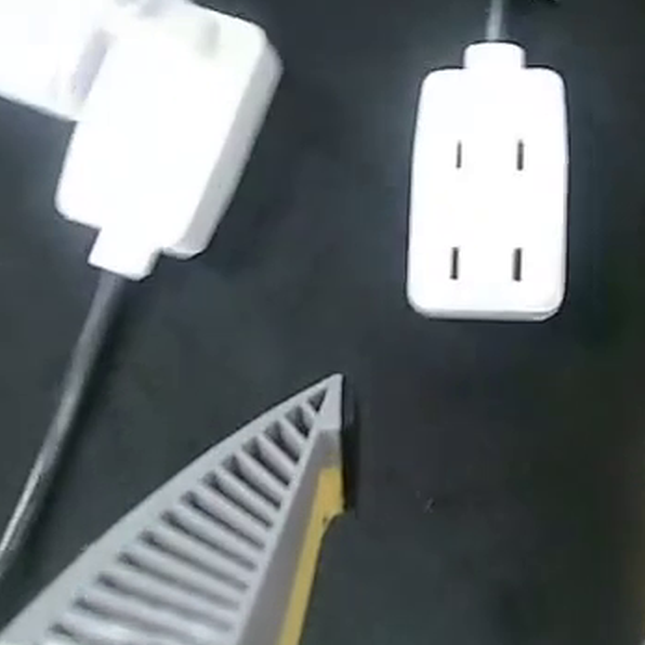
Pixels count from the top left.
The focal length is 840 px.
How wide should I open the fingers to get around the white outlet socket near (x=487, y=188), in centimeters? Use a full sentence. A gripper closing on the white outlet socket near (x=487, y=188) needs an opening of about 3.0 cm.
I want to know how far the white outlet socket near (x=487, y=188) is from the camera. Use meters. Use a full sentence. The white outlet socket near (x=487, y=188) sits 0.163 m from the camera.
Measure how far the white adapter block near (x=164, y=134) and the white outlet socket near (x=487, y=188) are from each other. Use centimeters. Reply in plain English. Straight-line distance, the white adapter block near (x=164, y=134) to the white outlet socket near (x=487, y=188): 6.5 cm.
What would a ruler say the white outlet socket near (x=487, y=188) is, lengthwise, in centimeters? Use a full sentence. A ruler laid along the white outlet socket near (x=487, y=188) would read about 5.7 cm.
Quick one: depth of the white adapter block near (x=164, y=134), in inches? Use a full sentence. The white adapter block near (x=164, y=134) lies at roughly 6.6 in from the camera.
